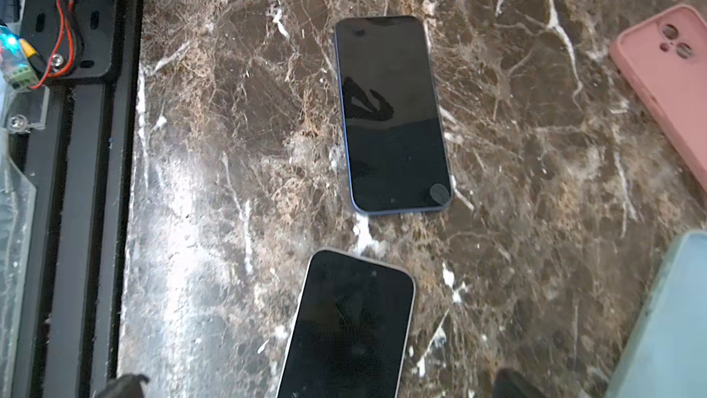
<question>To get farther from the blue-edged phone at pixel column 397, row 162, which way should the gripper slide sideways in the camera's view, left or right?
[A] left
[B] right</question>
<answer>[A]</answer>
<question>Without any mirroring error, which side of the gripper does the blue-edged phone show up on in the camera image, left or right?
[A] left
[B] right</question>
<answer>[B]</answer>
